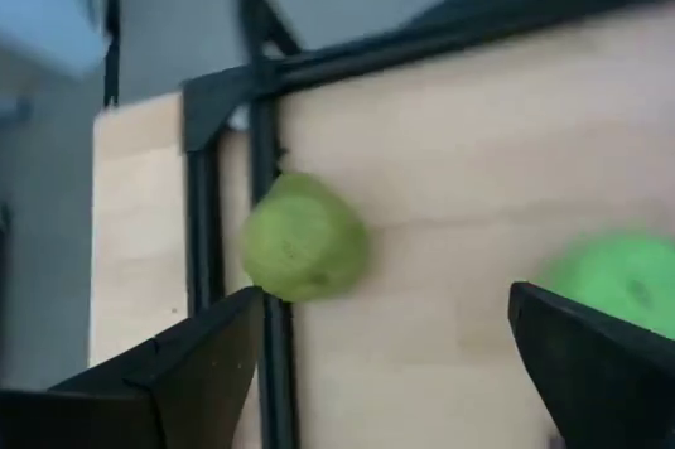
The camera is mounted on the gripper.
A vertical partition drawn in the image halfway between the pale green fruit seen at (x=305, y=235) and the green apple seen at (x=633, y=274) splits the picture in two. Which part holds the green apple: left or right?
a: right
b: left
a

The arm must reach the green apple, starting from the pale green fruit seen at (x=305, y=235); which direction across the image is that, right or left?
a: right
b: left
a

